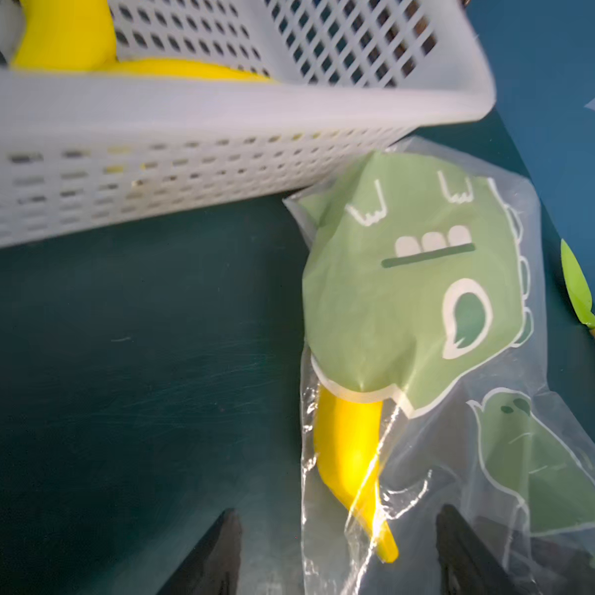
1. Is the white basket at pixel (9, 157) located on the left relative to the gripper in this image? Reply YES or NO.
YES
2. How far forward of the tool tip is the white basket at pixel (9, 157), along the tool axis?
roughly 2.2 cm
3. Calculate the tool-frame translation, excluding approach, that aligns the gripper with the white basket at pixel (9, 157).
left: 7.7 cm and up: 8.3 cm
